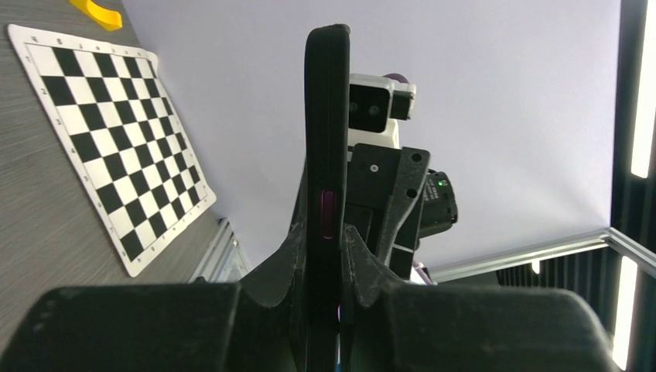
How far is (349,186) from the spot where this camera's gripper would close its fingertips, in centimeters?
11.1

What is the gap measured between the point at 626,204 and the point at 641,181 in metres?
0.231

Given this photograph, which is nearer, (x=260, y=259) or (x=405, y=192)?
(x=405, y=192)

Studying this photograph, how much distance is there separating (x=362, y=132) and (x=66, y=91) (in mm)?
404

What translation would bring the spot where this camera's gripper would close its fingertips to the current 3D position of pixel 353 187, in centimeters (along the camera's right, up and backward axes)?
(2.2, 1.8, -10.7)

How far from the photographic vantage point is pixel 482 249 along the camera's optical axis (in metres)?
0.864

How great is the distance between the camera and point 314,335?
0.107 m

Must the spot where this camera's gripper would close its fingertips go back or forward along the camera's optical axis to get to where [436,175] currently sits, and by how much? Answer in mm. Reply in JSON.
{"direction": "forward", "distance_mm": 193}

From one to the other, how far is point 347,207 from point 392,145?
76 mm

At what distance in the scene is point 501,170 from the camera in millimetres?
778

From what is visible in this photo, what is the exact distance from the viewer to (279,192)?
0.800 m

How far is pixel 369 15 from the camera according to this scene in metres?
0.654

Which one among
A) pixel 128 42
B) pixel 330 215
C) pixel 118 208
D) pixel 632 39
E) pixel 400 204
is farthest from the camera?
pixel 632 39

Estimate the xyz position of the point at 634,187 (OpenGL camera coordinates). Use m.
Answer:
(2.008, -0.003, -2.163)

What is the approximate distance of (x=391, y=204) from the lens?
8.70 inches

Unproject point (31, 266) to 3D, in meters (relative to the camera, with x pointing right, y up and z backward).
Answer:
(-0.301, -0.081, -0.336)

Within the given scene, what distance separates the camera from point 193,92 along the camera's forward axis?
2.330 feet

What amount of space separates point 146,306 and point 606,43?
0.920 meters

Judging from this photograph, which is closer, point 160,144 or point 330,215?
point 330,215

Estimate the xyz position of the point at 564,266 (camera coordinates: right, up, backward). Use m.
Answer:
(2.337, -0.792, -3.268)

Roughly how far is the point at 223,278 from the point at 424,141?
0.539m

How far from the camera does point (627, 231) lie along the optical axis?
2306 millimetres

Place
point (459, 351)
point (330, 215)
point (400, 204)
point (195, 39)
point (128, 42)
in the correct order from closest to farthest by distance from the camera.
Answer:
point (459, 351), point (330, 215), point (400, 204), point (128, 42), point (195, 39)

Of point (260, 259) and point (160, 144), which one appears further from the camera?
point (260, 259)

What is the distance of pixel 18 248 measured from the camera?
0.327 m

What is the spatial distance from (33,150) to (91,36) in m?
0.238

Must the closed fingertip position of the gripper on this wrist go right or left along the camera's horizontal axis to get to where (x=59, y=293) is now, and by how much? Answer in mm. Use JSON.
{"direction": "left", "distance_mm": 24}
